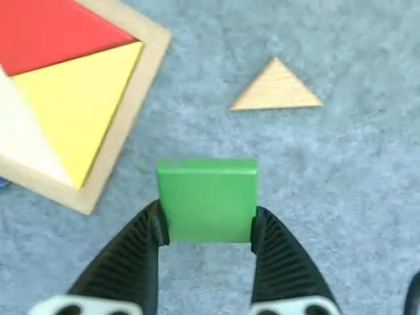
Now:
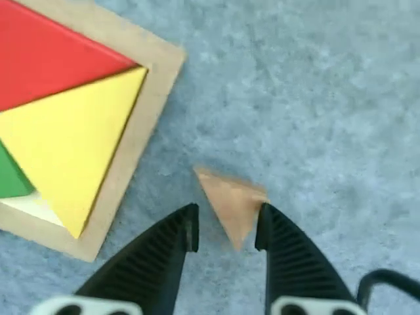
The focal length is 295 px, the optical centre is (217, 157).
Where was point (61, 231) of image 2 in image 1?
[62, 185]
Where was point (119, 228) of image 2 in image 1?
[113, 186]
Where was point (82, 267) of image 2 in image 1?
[79, 224]
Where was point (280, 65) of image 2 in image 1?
[243, 48]
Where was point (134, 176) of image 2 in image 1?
[129, 136]
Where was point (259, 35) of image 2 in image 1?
[227, 24]
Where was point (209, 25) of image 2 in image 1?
[191, 15]
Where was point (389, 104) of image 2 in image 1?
[324, 80]
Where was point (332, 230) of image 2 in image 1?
[286, 188]
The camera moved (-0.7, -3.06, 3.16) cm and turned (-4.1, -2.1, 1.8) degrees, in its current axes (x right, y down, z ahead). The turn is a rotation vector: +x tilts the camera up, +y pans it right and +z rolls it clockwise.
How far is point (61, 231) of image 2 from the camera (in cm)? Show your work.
Same point in image 1: (62, 185)
Lens distortion: small
With the camera's turn undone = (62, 185) rotated by (4.1, 2.1, -1.8) degrees = (77, 168)
Disparity in y = 168 - 231 = -63 px
Pixels from centre = 168 - 157 = 11 px
Depth = (focal length · move down - pixels from centre · move ahead) / disparity = (295 · (-3.06) - 11 · 3.16) / (-63) = (-902.7 - 34.76) / (-63) = -937.46 / (-63) = 14.9 cm
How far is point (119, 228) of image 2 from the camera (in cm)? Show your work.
Same point in image 1: (113, 186)
Lens distortion: small
With the camera's turn undone = (113, 186) rotated by (4.1, 2.1, -1.8) degrees = (126, 168)
Disparity in y = 168 - 228 = -60 px
Pixels from centre = 168 - 157 = 11 px
Depth = (focal length · move down - pixels from centre · move ahead) / disparity = (295 · (-3.06) - 11 · 3.16) / (-60) = (-902.7 - 34.76) / (-60) = -937.46 / (-60) = 15.6 cm
